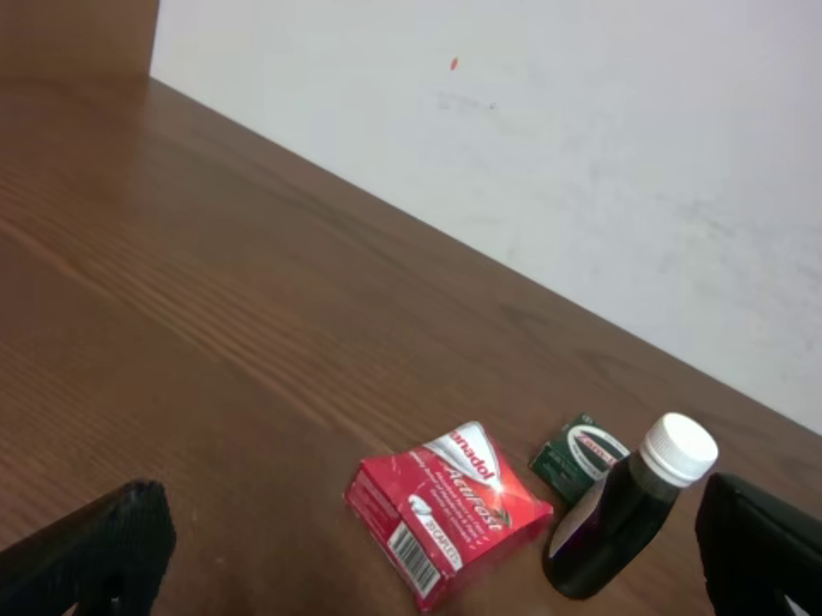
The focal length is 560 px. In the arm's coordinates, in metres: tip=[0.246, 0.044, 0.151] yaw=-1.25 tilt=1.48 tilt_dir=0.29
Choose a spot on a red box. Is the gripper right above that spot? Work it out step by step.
Red box: at (439, 497)
Going straight down, the gripper lands: below the image
Offset right in the image ~ 0.064 m
Offset up in the image ~ 0.120 m
Image right, in the arm's axes = (cos(yaw), sin(yaw)) = (cos(-1.25), sin(-1.25)) = (0.315, -0.949)
Image up, in the arm's axes = (-sin(yaw), cos(yaw)) = (0.949, 0.315)
Move = offset right * image right + offset up * image up = 0.064 * (0.315, -0.949) + 0.120 * (0.949, 0.315) = (0.134, -0.023) m
Target = tip + move = (0.246, 0.044) + (0.134, -0.023) = (0.380, 0.021) m
Distance to move = sqrt(0.134**2 + (-0.023)**2) = 0.136 m
Lined up (within 0.02 m)? 0.136 >= 0.02, so no
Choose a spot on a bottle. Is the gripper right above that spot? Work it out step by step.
Bottle: at (613, 521)
Going straight down, the gripper lands: below the image
Offset right in the image ~ 0.149 m
Offset up in the image ~ 0.115 m
Image right, in the arm's axes = (cos(yaw), sin(yaw)) = (cos(-1.25), sin(-1.25)) = (0.315, -0.949)
Image up, in the arm's axes = (-sin(yaw), cos(yaw)) = (0.949, 0.315)
Move = offset right * image right + offset up * image up = 0.149 * (0.315, -0.949) + 0.115 * (0.949, 0.315) = (0.156, -0.105) m
Target = tip + move = (0.246, 0.044) + (0.156, -0.105) = (0.402, -0.061) m
Distance to move = sqrt(0.156**2 + (-0.105)**2) = 0.188 m
Lined up (within 0.02 m)? 0.188 >= 0.02, so no
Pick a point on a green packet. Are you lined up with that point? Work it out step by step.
Green packet: at (576, 459)
Going straight down, the gripper lands: below the image
Offset right in the image ~ 0.166 m
Offset up in the image ~ 0.189 m
Image right, in the arm's axes = (cos(yaw), sin(yaw)) = (cos(-1.25), sin(-1.25)) = (0.315, -0.949)
Image up, in the arm's axes = (-sin(yaw), cos(yaw)) = (0.949, 0.315)
Move = offset right * image right + offset up * image up = 0.166 * (0.315, -0.949) + 0.189 * (0.949, 0.315) = (0.232, -0.098) m
Target = tip + move = (0.246, 0.044) + (0.232, -0.098) = (0.478, -0.054) m
Distance to move = sqrt(0.232**2 + (-0.098)**2) = 0.252 m
Lined up (within 0.02 m)? 0.252 >= 0.02, so no
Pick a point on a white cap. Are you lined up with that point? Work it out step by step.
White cap: at (679, 450)
Going straight down, the gripper lands: below the image
Offset right in the image ~ 0.154 m
Offset up in the image ~ 0.121 m
Image right, in the arm's axes = (cos(yaw), sin(yaw)) = (cos(-1.25), sin(-1.25)) = (0.315, -0.949)
Image up, in the arm's axes = (-sin(yaw), cos(yaw)) = (0.949, 0.315)
Move = offset right * image right + offset up * image up = 0.154 * (0.315, -0.949) + 0.121 * (0.949, 0.315) = (0.163, -0.108) m
Target = tip + move = (0.246, 0.044) + (0.163, -0.108) = (0.409, -0.064) m
Distance to move = sqrt(0.163**2 + (-0.108)**2) = 0.196 m
Lined up (within 0.02 m)? 0.196 >= 0.02, so no
